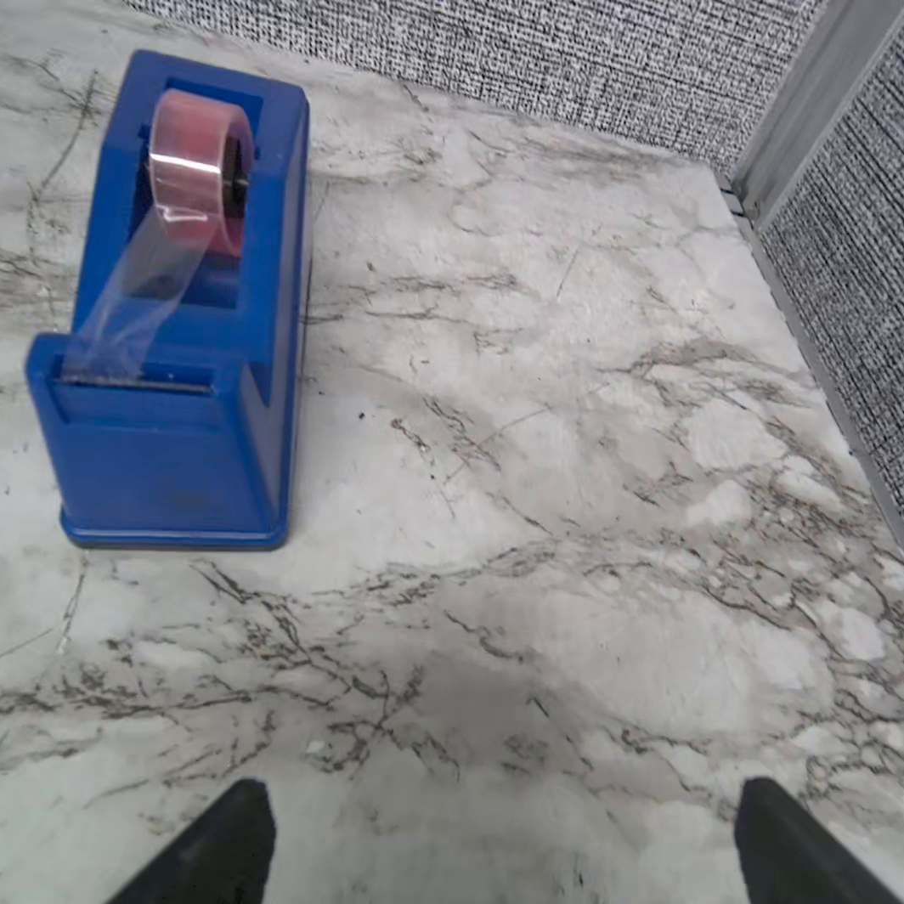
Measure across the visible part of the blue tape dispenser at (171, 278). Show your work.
Physical size: about 16.0 cm
Edges: (148, 547), (190, 61)
Apparent size = sqrt((190 - 148)^2 + (547 - 61)^2) = 488 px
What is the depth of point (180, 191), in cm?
16.7
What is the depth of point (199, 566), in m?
0.178
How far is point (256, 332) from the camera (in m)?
0.167
